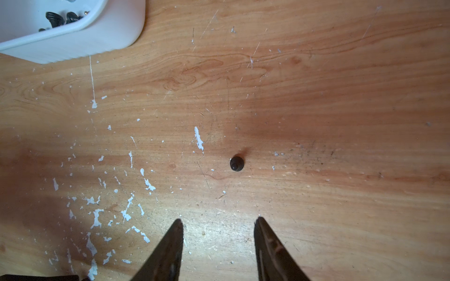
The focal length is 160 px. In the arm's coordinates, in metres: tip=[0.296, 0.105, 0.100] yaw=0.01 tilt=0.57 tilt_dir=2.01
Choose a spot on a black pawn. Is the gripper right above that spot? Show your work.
Black pawn: at (236, 163)
Going straight down, the gripper lands at: (240, 188)
Error right in the picture ≈ -0.003 m
Error up in the picture ≈ 0.029 m
Picture right, in the arm's axes = (cos(yaw), sin(yaw)) = (cos(0.01), sin(0.01)) = (1.000, 0.010)
Picture up, in the arm's axes = (-sin(yaw), cos(yaw)) = (-0.010, 1.000)
Move = error right × picture right + error up × picture up = -0.003 × (1.000, 0.010) + 0.029 × (-0.010, 1.000) = (-0.003, 0.029) m
Target = tip + move = (0.296, 0.105) + (-0.003, 0.029) = (0.293, 0.134) m
Length of the move = √((-0.003)² + 0.029²) = 0.029 m
Lined up (within 0.02 m)? 0.029 ≥ 0.02, so no
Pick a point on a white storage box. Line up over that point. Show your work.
White storage box: at (108, 29)
Going straight down, the gripper lands at: (240, 188)
Error right in the picture ≈ -0.144 m
Error up in the picture ≈ 0.167 m
Picture right, in the arm's axes = (cos(yaw), sin(yaw)) = (cos(0.01), sin(0.01)) = (1.000, 0.010)
Picture up, in the arm's axes = (-sin(yaw), cos(yaw)) = (-0.010, 1.000)
Move = error right × picture right + error up × picture up = -0.144 × (1.000, 0.010) + 0.167 × (-0.010, 1.000) = (-0.146, 0.166) m
Target = tip + move = (0.296, 0.105) + (-0.146, 0.166) = (0.150, 0.271) m
Length of the move = √((-0.146)² + 0.166²) = 0.221 m
Lined up before the move (within 0.02 m)? 0.221 ≥ 0.02, so no
